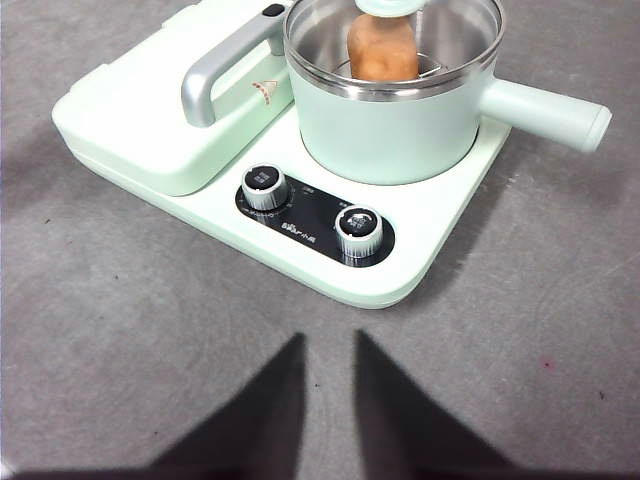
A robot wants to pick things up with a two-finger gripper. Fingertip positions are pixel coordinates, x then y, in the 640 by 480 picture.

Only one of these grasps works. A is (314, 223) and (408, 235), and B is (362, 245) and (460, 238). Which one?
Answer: A

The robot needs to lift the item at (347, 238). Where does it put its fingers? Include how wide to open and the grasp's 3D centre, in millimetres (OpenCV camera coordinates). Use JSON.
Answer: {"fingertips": [[322, 237], [397, 235]], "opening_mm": 53, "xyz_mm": [23, -1, 322]}

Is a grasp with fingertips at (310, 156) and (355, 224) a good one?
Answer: No

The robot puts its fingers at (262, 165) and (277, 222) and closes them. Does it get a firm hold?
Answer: Yes

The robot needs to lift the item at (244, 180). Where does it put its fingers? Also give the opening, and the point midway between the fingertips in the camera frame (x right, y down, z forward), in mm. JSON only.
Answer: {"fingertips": [[242, 167], [292, 223]], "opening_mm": 75, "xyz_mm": [-49, -35, 351]}

